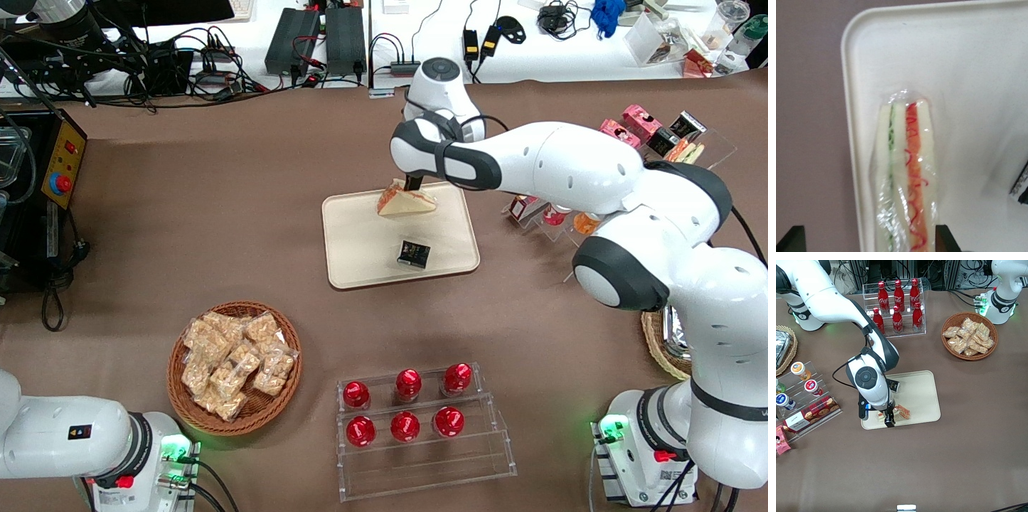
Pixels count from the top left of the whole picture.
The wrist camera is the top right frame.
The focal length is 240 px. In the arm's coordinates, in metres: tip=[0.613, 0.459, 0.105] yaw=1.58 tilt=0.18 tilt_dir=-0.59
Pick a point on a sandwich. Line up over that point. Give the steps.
Sandwich: pixel (907, 187)
Spot straight below the gripper: (884, 183)
Error right in the image ~ 0.021 m
Error up in the image ~ 0.000 m
Image right, in the arm's axes = (cos(yaw), sin(yaw)) = (cos(1.58), sin(1.58)) = (-0.009, 1.000)
Image up, in the arm's axes = (-sin(yaw), cos(yaw)) = (-1.000, -0.009)
Move = error right * image right + error up * image up = 0.021 * (-0.009, 1.000) + 0.000 * (-1.000, -0.009) = (0.000, 0.021) m
New position = tip + move = (0.613, 0.459) + (0.000, 0.021) = (0.613, 0.480) m
Length of the move = sqrt(0.000**2 + 0.021**2) = 0.021 m
Lined up already (within 0.02 m)? 0.021 >= 0.02, so no
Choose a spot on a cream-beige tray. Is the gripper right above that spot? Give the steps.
Cream-beige tray: pixel (982, 73)
Spot straight below the gripper: (884, 183)
Error right in the image ~ 0.091 m
Error up in the image ~ 0.098 m
Image right, in the arm's axes = (cos(yaw), sin(yaw)) = (cos(1.58), sin(1.58)) = (-0.009, 1.000)
Image up, in the arm's axes = (-sin(yaw), cos(yaw)) = (-1.000, -0.009)
Move = error right * image right + error up * image up = 0.091 * (-0.009, 1.000) + 0.098 * (-1.000, -0.009) = (-0.099, 0.090) m
New position = tip + move = (0.613, 0.459) + (-0.099, 0.090) = (0.514, 0.549) m
Length of the move = sqrt((-0.099)**2 + 0.090**2) = 0.134 m
Lined up (within 0.02 m)? 0.134 >= 0.02, so no
